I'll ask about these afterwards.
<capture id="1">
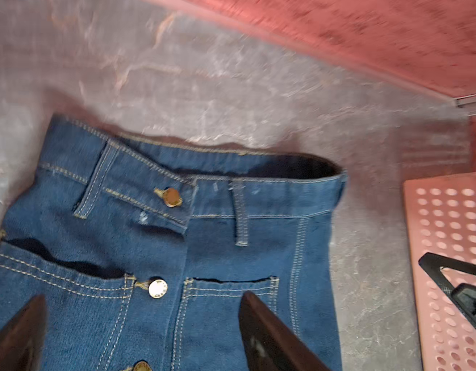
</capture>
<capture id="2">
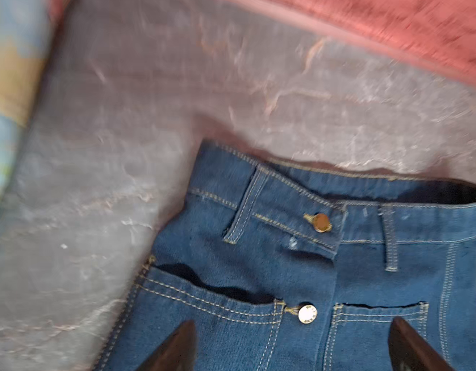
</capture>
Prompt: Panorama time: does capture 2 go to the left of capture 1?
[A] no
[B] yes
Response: [B] yes

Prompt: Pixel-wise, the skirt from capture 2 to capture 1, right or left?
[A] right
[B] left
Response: [B] left

